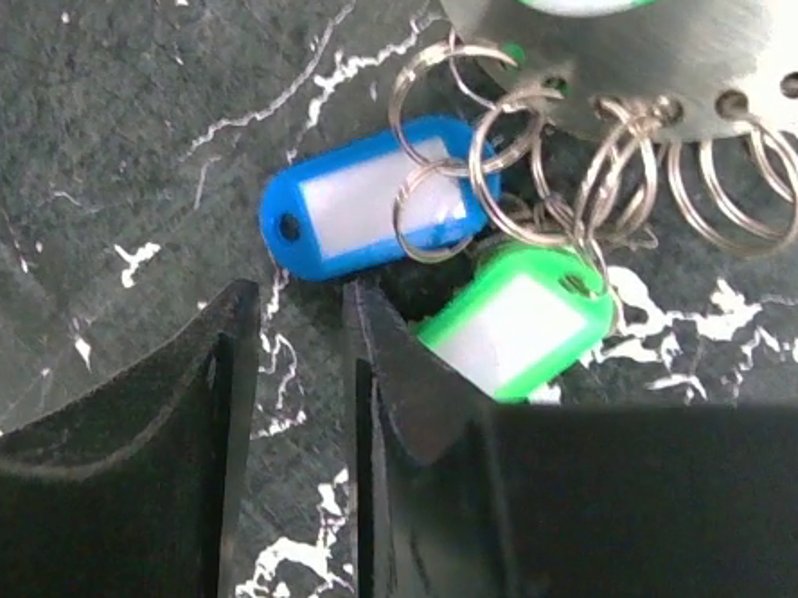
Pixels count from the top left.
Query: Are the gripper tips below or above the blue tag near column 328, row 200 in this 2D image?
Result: Below.
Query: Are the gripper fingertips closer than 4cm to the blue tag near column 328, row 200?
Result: Yes.
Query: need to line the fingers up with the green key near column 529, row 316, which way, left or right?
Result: Right.
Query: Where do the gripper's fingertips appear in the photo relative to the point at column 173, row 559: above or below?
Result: Above.
